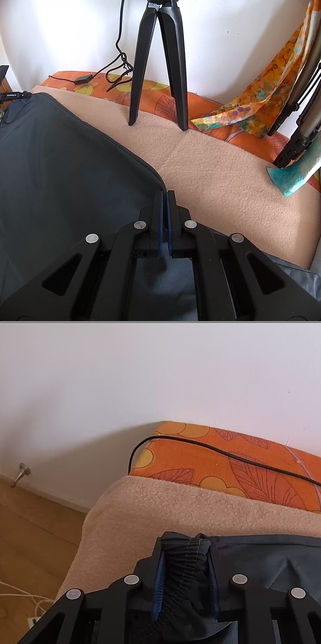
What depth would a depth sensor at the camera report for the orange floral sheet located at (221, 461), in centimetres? 19.3
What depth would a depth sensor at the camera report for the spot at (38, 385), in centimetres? 28.1
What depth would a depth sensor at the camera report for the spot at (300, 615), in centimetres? 4.4
